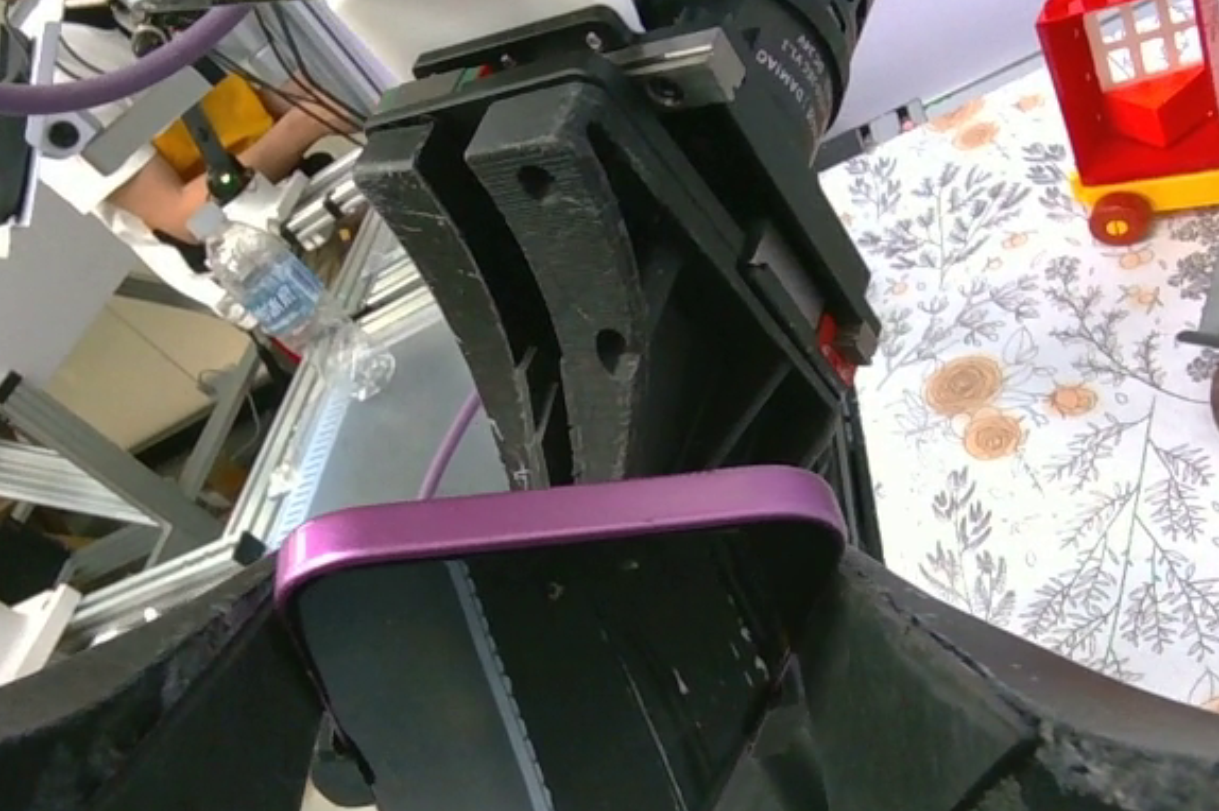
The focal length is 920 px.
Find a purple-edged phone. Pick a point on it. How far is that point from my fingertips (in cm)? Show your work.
Where the fingertips would meet: at (564, 546), depth: about 14.9 cm
Purple-edged phone: at (551, 629), depth: about 11.8 cm
Forward = object depth - fingertip depth = 11.8 - 14.9 = -3.1 cm
Right of the fingertips: about -0.2 cm
Down from the fingertips: about 0.7 cm
Distance = sqrt(forward^2 + right^2 + down^2) = sqrt((-3.1)^2 + (-0.2)^2 + 0.7^2) = 3.2 cm
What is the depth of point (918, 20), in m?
0.694
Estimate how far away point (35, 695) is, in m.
0.082
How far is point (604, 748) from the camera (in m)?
0.136
